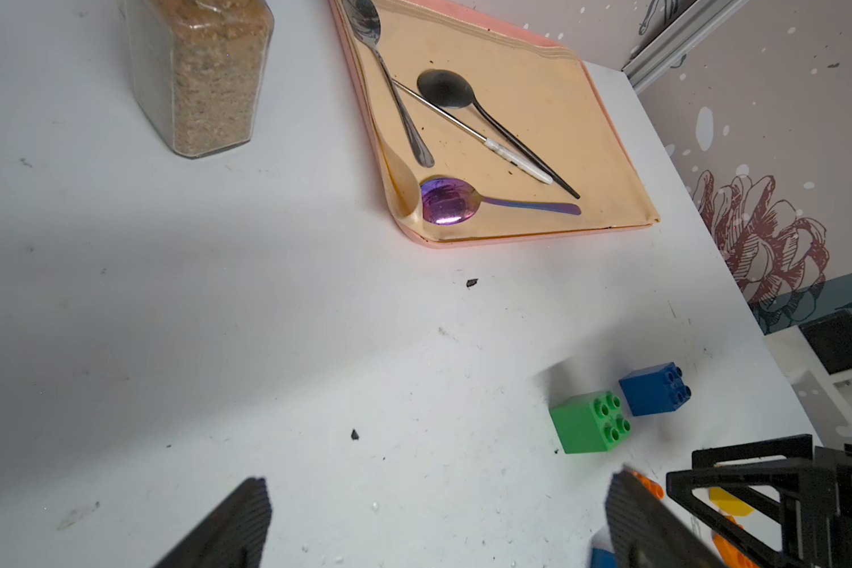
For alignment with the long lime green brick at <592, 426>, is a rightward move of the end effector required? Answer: yes
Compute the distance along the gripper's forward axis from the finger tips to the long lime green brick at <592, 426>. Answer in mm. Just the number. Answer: 131
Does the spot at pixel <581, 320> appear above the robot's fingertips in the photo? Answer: yes
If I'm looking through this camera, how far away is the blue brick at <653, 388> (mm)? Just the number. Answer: 325
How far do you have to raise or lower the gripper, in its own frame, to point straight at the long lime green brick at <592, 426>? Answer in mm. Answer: 122 down
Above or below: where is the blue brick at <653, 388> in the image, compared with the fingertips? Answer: above
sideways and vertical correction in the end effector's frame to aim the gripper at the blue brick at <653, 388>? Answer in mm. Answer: 187 right, 140 down
